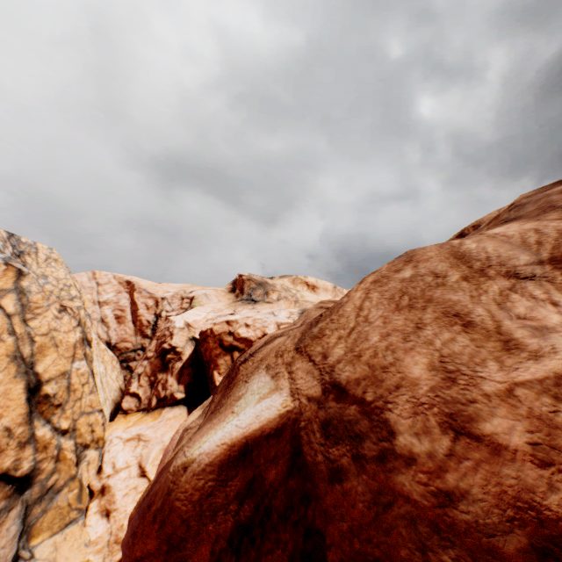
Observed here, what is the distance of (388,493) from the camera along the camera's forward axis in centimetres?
237

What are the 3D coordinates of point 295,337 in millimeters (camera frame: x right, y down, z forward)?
(234, 913, 4531)

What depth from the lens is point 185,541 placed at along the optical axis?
342cm

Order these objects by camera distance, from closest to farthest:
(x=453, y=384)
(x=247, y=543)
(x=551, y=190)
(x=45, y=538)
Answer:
(x=453, y=384), (x=247, y=543), (x=551, y=190), (x=45, y=538)

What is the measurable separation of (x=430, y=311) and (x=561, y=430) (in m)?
1.62

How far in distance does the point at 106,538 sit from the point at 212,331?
48.3ft

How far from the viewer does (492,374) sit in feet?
8.31

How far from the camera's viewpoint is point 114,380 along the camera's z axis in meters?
32.1

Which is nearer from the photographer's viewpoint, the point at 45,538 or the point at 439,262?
the point at 439,262

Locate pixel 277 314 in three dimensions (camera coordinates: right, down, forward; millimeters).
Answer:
(-289, 3177, 26406)

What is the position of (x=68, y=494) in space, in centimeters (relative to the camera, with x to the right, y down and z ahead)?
(-1391, 1397, 1836)

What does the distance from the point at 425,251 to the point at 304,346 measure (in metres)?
2.70

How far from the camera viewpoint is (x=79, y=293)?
81.1 feet

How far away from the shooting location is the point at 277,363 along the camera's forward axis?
164 inches

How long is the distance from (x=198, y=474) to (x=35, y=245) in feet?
89.4

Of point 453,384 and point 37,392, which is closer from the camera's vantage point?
point 453,384

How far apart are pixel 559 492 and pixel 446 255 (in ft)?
10.4

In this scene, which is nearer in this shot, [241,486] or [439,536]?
[439,536]

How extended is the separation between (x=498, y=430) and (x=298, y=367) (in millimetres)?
2150

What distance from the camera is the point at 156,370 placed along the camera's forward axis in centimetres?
2734

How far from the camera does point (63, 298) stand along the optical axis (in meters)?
22.8

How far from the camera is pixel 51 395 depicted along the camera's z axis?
18469 millimetres

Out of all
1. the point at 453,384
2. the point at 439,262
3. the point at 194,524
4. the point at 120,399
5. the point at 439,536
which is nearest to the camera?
the point at 439,536
